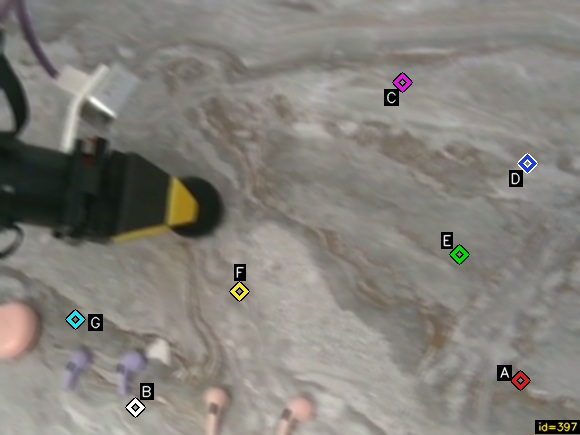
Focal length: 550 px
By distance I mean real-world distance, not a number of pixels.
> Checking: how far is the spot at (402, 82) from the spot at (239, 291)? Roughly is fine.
0.22 m.
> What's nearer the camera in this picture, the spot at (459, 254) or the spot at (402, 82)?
The spot at (459, 254).
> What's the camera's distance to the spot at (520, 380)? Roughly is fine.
0.33 m.
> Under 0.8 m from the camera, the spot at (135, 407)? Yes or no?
Yes.
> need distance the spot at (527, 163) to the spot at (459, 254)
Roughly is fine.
0.08 m.
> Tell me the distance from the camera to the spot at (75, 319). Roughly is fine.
0.44 m.
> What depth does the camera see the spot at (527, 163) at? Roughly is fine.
0.40 m.
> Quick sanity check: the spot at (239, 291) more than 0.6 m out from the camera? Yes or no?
No.
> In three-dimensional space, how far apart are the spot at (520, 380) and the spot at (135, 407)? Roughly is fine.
0.26 m.
